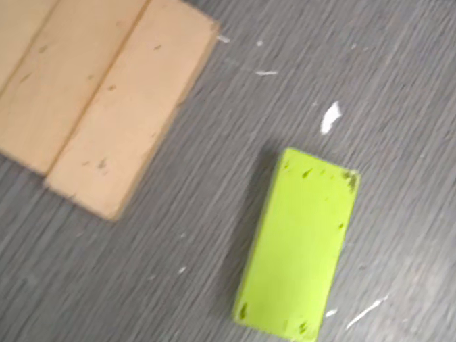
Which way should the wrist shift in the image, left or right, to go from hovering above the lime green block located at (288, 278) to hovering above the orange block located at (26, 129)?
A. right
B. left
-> B
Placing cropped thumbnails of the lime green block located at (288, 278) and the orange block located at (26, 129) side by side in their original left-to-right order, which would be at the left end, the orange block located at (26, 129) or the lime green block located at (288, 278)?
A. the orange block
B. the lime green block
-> A
